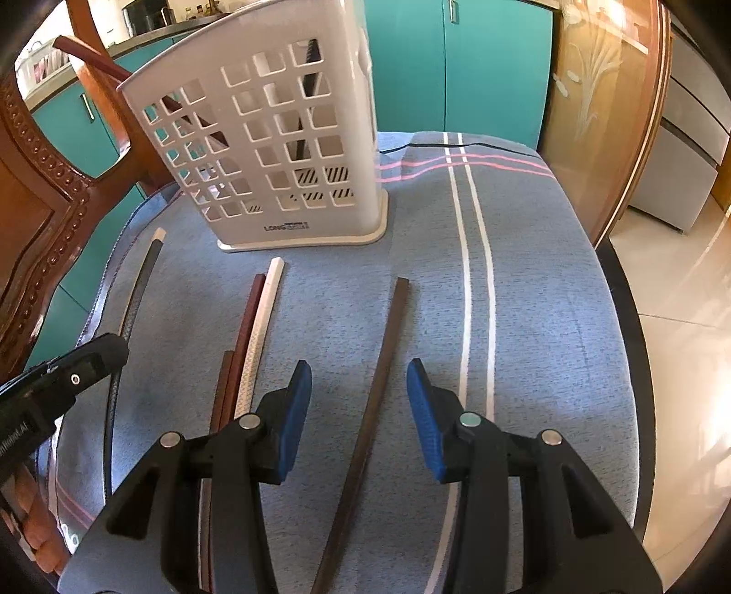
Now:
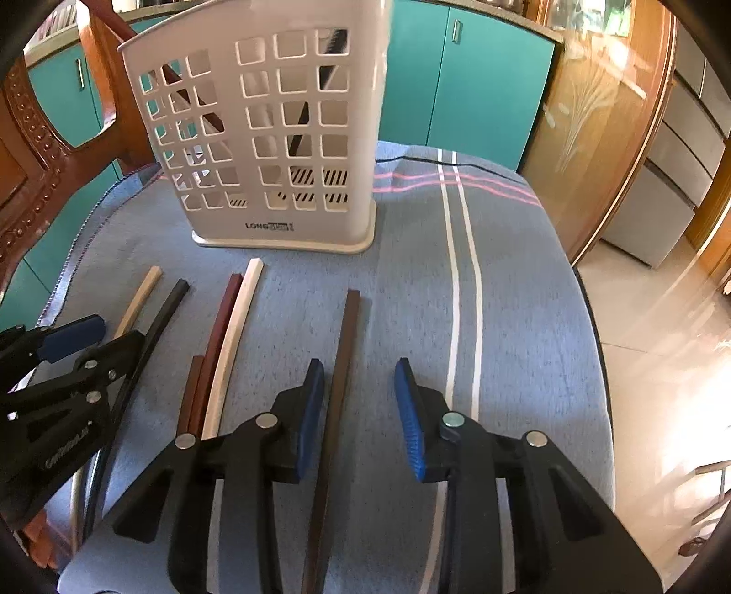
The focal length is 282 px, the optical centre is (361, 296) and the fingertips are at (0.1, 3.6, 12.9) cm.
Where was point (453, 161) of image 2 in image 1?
[460, 143]
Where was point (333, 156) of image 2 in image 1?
[331, 155]
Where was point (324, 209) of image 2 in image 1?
[333, 205]
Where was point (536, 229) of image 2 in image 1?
[547, 201]
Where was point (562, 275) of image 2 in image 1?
[576, 246]
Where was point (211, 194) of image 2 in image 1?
[228, 205]
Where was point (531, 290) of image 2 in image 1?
[543, 263]
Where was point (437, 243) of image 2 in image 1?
[447, 225]
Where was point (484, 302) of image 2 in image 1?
[496, 278]
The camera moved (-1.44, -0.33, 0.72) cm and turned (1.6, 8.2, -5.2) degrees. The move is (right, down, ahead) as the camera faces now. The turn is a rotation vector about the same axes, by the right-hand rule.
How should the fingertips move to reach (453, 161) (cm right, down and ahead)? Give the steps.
Same point in image 1: (460, 143)
Lens distortion: too large to triangulate
Estimated depth ≈ 22.2 cm
Right of the camera ≈ 8.3 cm
Down from the camera ≈ -12.1 cm
From the fingertips = (right, down, depth) - fingertips = (8.3, -12.1, 22.2) - (0.1, 3.6, 12.9) = (8.2, -15.7, 9.3) cm
Between the fingers? no
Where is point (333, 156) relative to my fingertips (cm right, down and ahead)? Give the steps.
Same point in image 1: (331, 155)
Lens distortion: small
Corrected for the turn = (331, 155) rotated by (-1.6, -8.2, 5.2) degrees = (303, 158)
Disparity in x = 303 - 333 = -30 px
Pixels from centre = 303 - 361 = -58 px
Depth = (focal length * move right - pixels from centre * move ahead) / disparity = (282 * (-1.44) - (-58) * 0.72) / (-30) = (-406.08 - (-41.76)) / (-30) = -364.32 / (-30) = 12.1 cm
Right of the camera ≈ -1.3 cm
Down from the camera ≈ -6.6 cm
From the fingertips = (right, down, depth) - fingertips = (-1.3, -6.6, 12.1) - (0.1, 3.6, 12.9) = (-1.4, -10.2, -0.8) cm
Between the fingers? no
